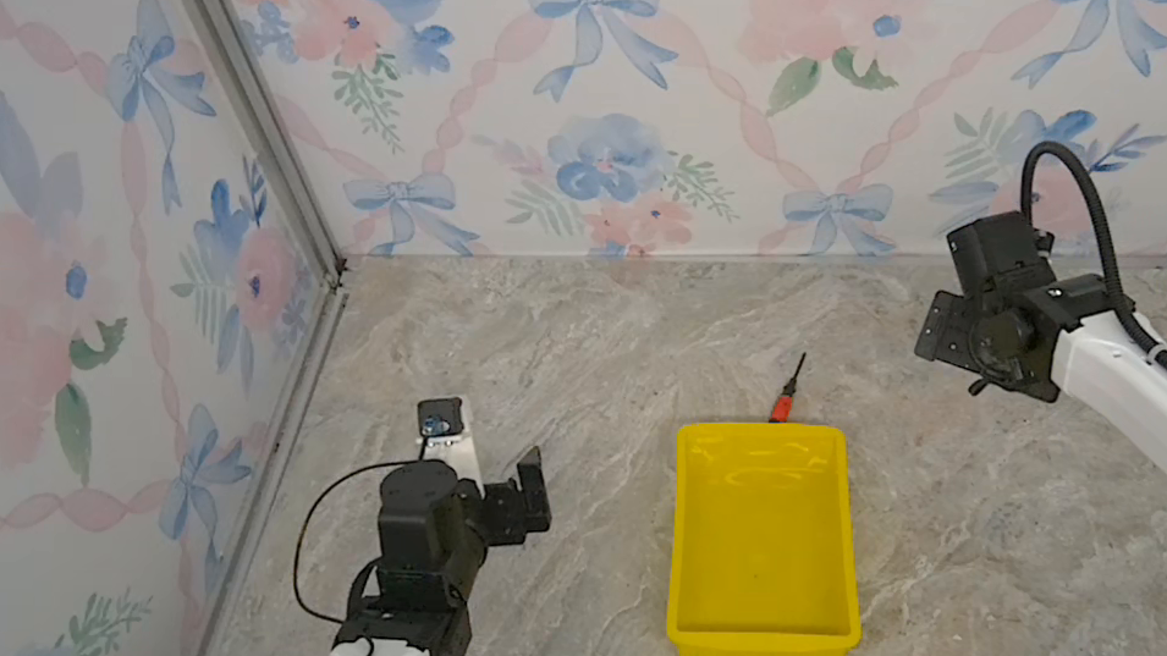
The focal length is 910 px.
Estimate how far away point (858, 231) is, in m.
1.235
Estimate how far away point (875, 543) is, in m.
0.970
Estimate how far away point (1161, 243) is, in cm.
124.9
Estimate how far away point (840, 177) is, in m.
1.165
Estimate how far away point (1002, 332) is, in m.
0.689
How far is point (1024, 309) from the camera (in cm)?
67.6
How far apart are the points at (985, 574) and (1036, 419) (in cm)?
21.9
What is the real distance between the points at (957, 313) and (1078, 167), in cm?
20.0
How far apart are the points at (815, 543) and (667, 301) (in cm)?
41.9
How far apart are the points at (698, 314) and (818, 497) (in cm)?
34.4
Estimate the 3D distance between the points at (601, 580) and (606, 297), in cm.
39.7
